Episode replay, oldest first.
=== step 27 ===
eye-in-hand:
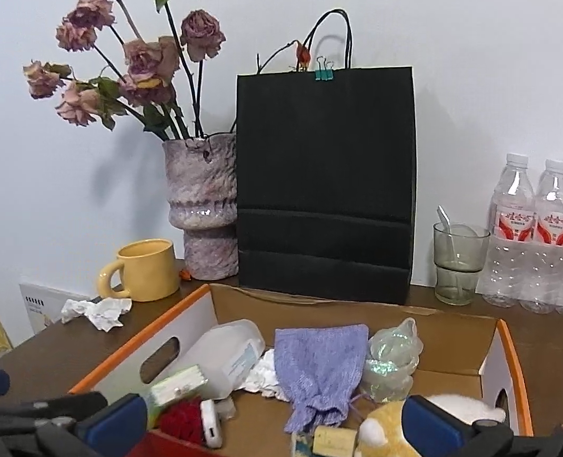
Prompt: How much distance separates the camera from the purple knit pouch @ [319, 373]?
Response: about 33.5 centimeters

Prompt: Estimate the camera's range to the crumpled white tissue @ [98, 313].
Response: about 51.9 centimeters

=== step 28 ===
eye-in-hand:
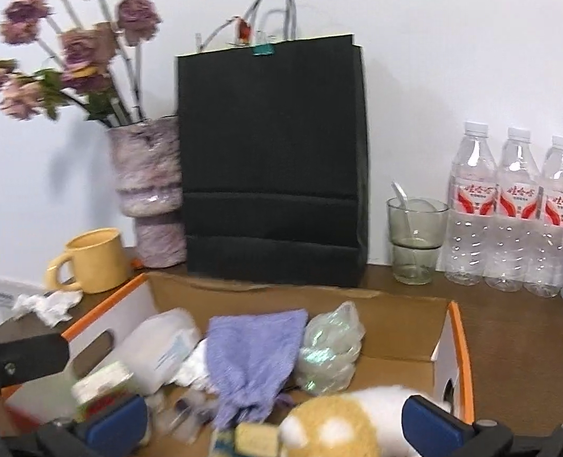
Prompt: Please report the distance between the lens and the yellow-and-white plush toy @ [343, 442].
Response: about 20.6 centimeters

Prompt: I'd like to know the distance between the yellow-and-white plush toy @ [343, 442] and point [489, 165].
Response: about 41.5 centimeters

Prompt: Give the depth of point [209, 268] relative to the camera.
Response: about 57.2 centimeters

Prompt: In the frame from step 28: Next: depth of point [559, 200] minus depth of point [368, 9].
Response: about -6.9 centimeters

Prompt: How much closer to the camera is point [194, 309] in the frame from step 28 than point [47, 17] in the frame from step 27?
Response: 39.3 centimeters

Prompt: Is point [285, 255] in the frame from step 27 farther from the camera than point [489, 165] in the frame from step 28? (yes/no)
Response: yes

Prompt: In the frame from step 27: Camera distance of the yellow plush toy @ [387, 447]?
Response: about 22.2 centimeters

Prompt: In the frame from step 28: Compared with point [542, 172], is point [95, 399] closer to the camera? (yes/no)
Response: yes

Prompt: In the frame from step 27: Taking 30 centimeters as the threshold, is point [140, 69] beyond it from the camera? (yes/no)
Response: yes

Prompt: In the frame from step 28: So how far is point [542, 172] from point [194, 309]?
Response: about 48.7 centimeters

